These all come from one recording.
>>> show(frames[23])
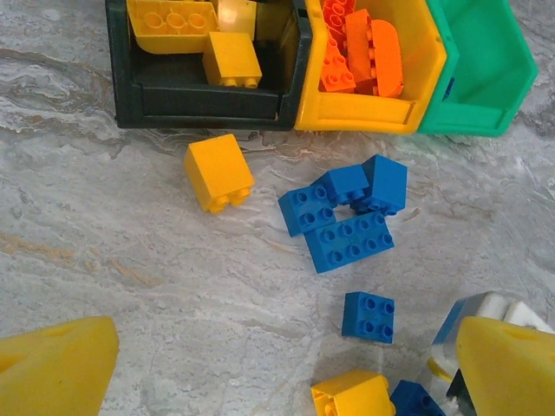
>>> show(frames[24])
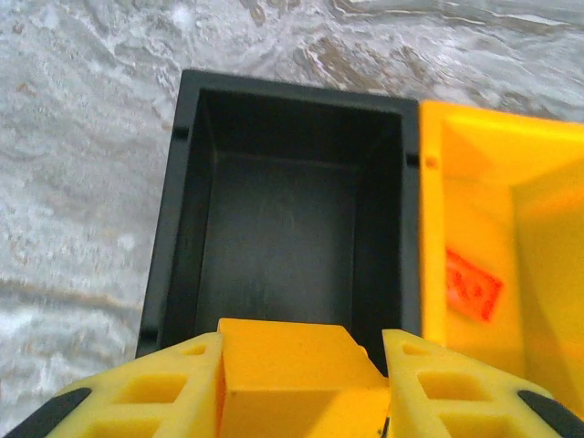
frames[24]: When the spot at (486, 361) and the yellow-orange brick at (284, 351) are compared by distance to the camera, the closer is the yellow-orange brick at (284, 351).
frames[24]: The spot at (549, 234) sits 0.228 m from the camera.
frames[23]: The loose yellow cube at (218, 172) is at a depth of 0.218 m.
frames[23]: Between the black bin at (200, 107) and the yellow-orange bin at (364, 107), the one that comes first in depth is the black bin.
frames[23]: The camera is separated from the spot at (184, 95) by 0.213 m.
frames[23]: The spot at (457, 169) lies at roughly 0.352 m from the camera.
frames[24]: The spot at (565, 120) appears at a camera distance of 0.290 m.
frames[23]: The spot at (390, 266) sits 0.285 m from the camera.
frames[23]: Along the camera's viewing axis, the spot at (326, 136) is 0.300 m out.
